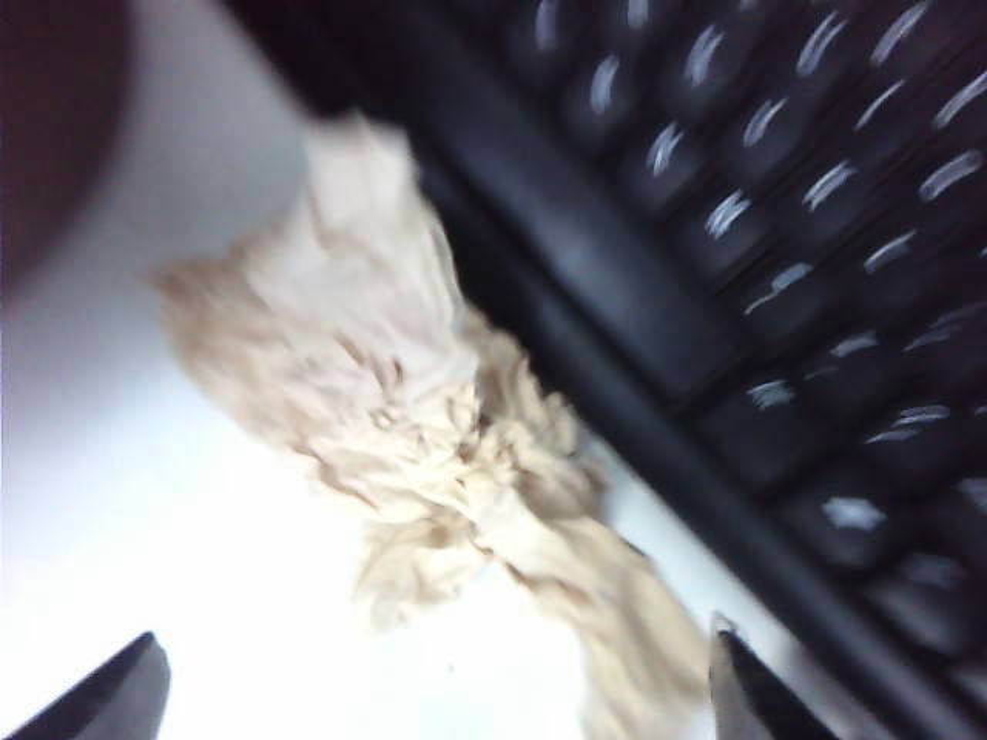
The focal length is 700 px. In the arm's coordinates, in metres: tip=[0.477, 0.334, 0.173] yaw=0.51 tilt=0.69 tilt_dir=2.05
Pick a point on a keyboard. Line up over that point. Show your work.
Keyboard: pixel (714, 201)
Going straight down, the gripper lands at: (459, 568)
Offset right in the picture ≈ 0.054 m
Offset up in the picture ≈ 0.083 m
Picture right, in the arm's axes = (cos(yaw), sin(yaw)) = (cos(0.51), sin(0.51)) = (0.873, 0.488)
Picture up, in the arm's axes = (-sin(yaw), cos(yaw)) = (-0.488, 0.873)
Move = offset right * picture right + offset up * picture up = 0.054 * (0.873, 0.488) + 0.083 * (-0.488, 0.873) = (0.007, 0.099) m
Goal = tip + move = (0.477, 0.334) + (0.007, 0.099) = (0.484, 0.433) m
Distance to move = sqrt(0.007^2 + 0.099^2) = 0.099 m
Lined up already (within 0.02 m)? 0.099 >= 0.02, so no
